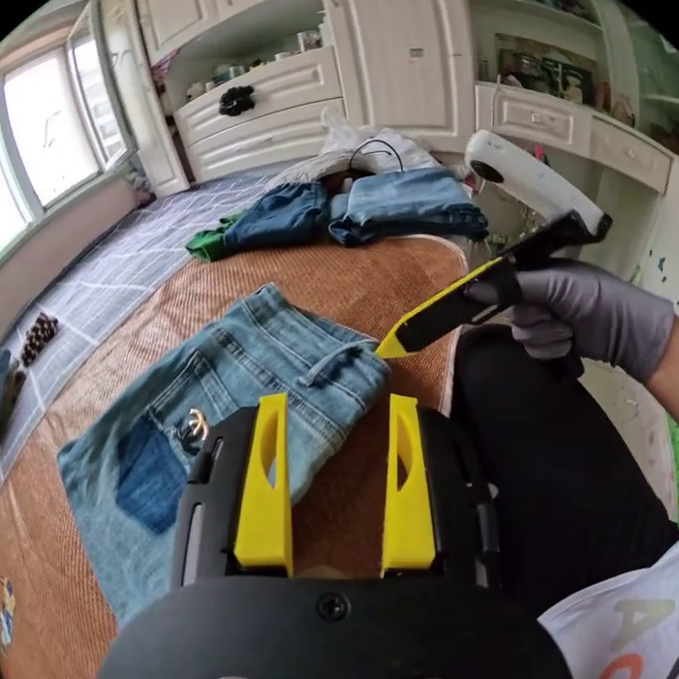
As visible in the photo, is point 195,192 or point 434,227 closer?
point 434,227

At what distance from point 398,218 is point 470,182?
1047 millimetres

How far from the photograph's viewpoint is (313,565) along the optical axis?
0.26 m

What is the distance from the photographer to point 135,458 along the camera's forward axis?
369 millimetres

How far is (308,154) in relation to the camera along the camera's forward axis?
6.136 ft

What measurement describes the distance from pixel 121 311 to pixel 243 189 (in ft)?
4.86

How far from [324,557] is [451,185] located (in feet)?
4.20

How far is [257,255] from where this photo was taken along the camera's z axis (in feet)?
3.15

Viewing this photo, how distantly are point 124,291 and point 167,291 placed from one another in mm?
415

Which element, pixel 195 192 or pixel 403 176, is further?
pixel 195 192

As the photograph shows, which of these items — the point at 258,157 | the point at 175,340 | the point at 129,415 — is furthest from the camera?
the point at 258,157

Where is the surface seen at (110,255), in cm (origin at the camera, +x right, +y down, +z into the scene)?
(-185.4, -80.0, 175.7)

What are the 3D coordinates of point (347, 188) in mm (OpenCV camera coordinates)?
(40, -768, 1296)

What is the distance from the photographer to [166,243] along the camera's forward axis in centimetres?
142.7

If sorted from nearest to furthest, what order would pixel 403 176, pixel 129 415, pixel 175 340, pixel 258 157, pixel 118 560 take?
pixel 118 560 → pixel 129 415 → pixel 175 340 → pixel 403 176 → pixel 258 157

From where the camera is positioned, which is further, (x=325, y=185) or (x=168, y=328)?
(x=325, y=185)

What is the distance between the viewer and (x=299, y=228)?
92.1 cm

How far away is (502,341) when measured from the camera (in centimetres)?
44.1

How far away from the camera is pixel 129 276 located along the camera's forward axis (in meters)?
1.21

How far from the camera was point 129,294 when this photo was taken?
3.366 feet

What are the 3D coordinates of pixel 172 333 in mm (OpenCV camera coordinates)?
(-480, -35, 711)

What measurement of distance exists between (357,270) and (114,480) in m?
0.77

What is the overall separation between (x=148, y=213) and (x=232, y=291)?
261.8 centimetres
